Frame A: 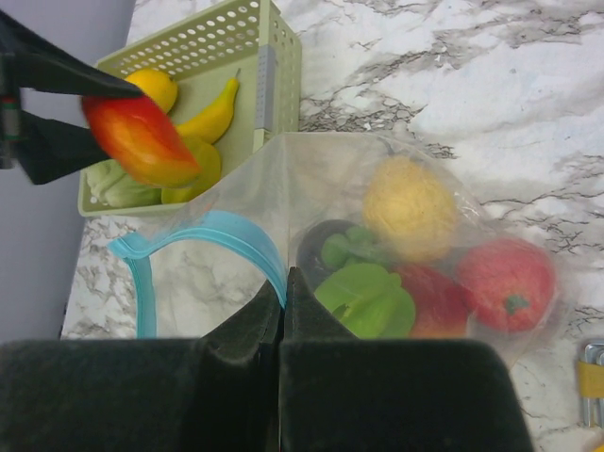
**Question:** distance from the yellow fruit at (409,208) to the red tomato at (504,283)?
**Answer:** 4 in.

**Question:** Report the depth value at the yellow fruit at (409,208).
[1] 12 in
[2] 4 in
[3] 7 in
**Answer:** [1]

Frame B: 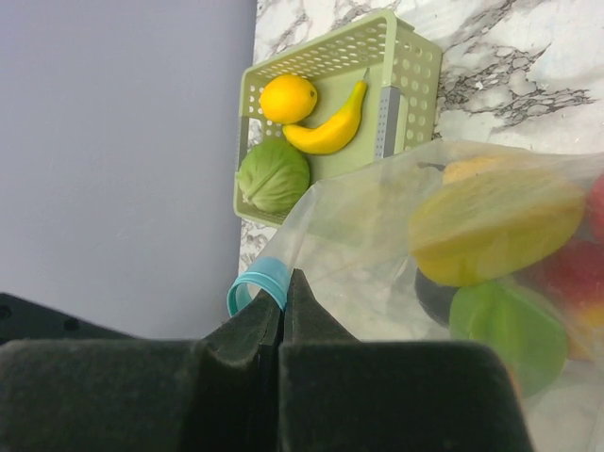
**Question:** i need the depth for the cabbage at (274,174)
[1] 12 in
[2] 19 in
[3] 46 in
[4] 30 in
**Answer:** [2]

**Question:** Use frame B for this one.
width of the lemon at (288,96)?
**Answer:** 3 in.

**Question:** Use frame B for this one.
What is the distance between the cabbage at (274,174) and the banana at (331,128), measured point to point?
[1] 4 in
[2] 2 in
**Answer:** [1]

